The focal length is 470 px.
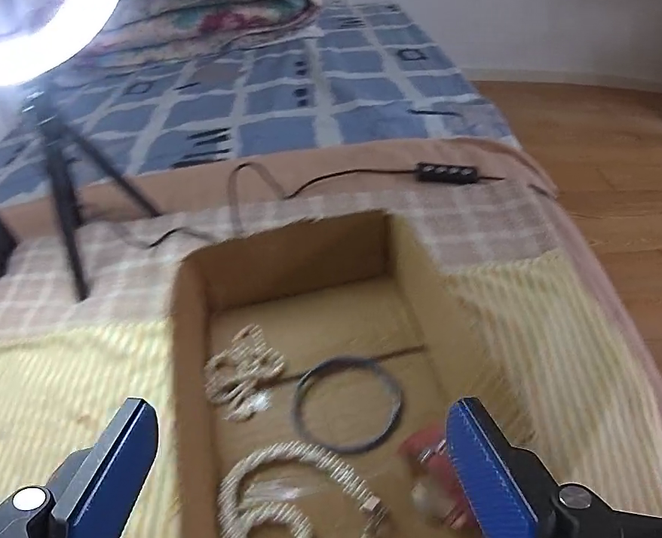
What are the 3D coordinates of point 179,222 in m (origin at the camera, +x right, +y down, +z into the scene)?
(-0.160, -0.049, 0.471)

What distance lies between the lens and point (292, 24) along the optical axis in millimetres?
998

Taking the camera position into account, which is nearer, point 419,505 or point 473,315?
point 419,505

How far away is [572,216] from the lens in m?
0.961

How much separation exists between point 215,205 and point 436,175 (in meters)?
0.241

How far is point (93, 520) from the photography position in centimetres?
6.8

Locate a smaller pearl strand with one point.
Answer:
[244,372]

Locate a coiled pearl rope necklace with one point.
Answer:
(289, 527)

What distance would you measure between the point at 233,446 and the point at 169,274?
19.6cm

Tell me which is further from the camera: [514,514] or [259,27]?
[259,27]

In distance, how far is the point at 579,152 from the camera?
1168 mm

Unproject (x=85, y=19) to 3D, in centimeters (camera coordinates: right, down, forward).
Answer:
(-18.4, -19.3, 28.1)

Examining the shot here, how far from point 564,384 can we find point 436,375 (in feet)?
0.308

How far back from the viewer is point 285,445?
27.0cm

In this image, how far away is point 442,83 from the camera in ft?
2.480

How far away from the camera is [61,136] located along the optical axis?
0.370m

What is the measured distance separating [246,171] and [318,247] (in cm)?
22.4

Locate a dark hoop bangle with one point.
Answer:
[350,406]

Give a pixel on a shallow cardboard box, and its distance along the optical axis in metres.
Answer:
(191,308), 0.325 metres

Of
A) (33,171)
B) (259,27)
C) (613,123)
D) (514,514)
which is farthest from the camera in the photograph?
(613,123)

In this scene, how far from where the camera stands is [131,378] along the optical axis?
1.066 ft
